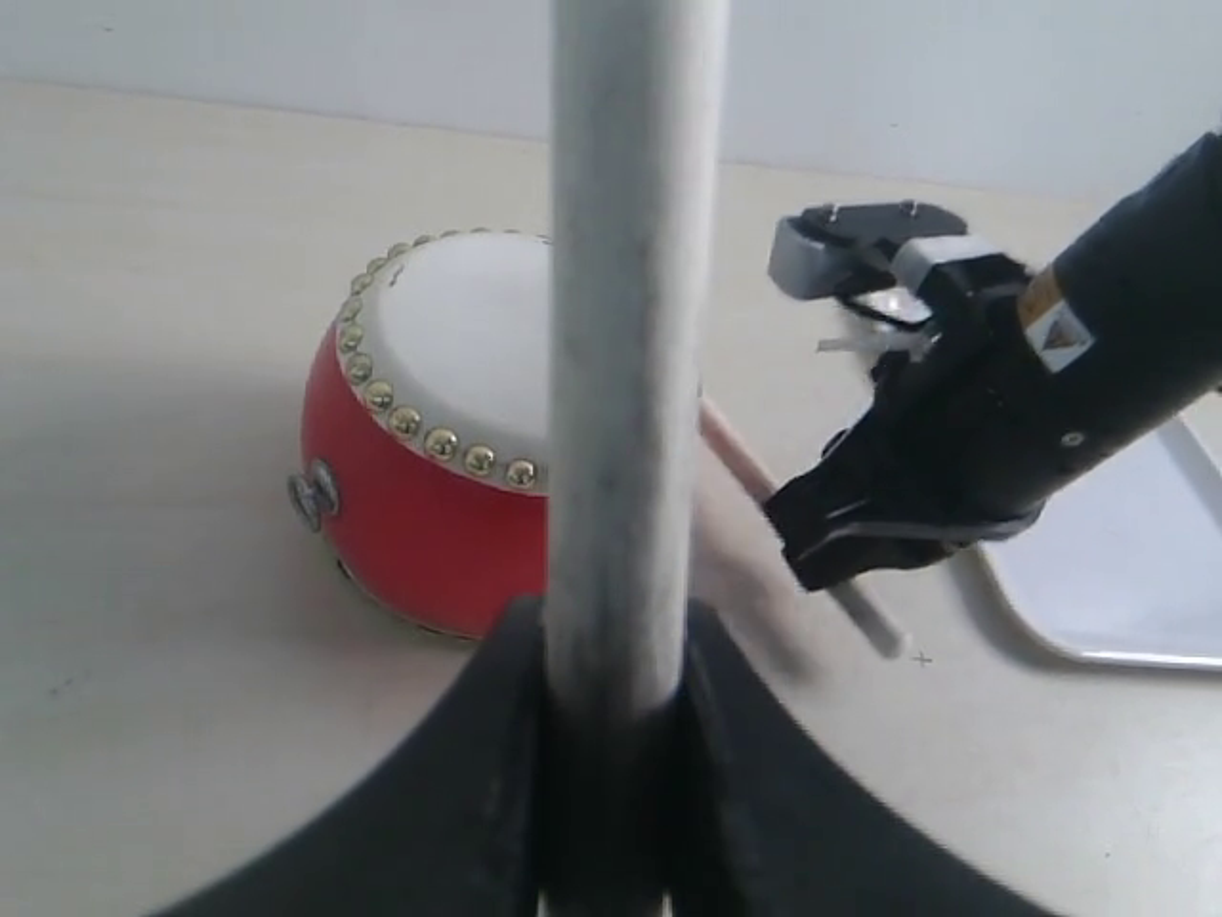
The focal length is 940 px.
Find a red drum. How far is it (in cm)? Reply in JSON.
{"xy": [422, 486], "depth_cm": 28.2}
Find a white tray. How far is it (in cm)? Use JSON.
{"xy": [1114, 581], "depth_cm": 47.6}
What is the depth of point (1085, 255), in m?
0.266
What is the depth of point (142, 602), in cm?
32.6
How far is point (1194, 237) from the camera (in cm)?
23.8
